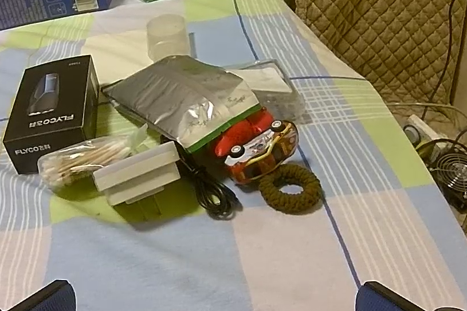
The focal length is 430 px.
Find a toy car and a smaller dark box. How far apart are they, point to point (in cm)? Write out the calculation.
Toy car: at (250, 160), depth ≈ 32.7 cm
Smaller dark box: at (53, 113), depth ≈ 37.5 cm
Gap across the image ≈ 18.4 cm
Depth gap = 37.5 - 32.7 = 4.8 cm
Total distance = sqrt(gap across the image^2 + depth gap^2) = sqrt(18.4^2 + 4.8^2) = 19.0 cm
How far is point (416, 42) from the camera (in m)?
0.823
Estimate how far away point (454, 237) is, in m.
0.292
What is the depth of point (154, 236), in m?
0.320
